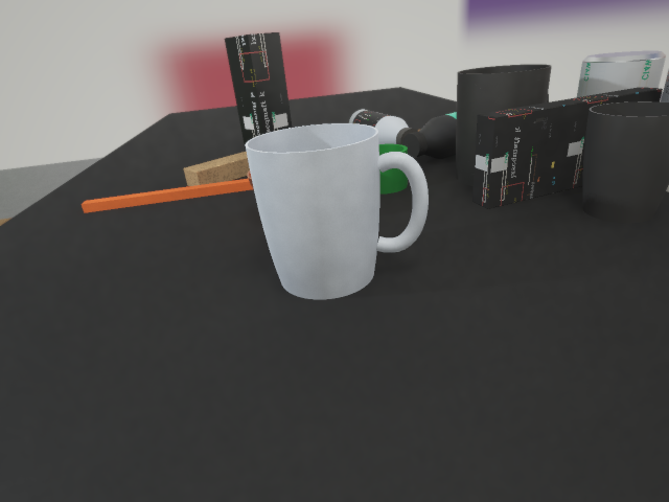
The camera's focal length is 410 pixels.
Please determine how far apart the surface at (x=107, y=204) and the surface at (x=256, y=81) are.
242mm.
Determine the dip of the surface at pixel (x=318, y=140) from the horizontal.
90 deg.
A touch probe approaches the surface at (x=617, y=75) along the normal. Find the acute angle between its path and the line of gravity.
90 deg.
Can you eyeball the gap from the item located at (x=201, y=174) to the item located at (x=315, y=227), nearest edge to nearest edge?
246mm.
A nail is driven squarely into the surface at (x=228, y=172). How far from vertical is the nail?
90 deg.
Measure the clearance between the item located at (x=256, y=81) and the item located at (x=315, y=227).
295mm.
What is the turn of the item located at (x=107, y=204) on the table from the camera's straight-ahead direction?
83 deg.
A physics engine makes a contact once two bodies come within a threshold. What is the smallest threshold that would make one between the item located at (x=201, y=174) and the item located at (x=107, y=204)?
13mm.
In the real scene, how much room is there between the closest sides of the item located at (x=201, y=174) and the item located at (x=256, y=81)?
14mm.
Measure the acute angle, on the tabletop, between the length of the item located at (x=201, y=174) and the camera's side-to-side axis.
45 deg.
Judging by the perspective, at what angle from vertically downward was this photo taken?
64 deg.
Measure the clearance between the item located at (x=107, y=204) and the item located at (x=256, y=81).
88mm.
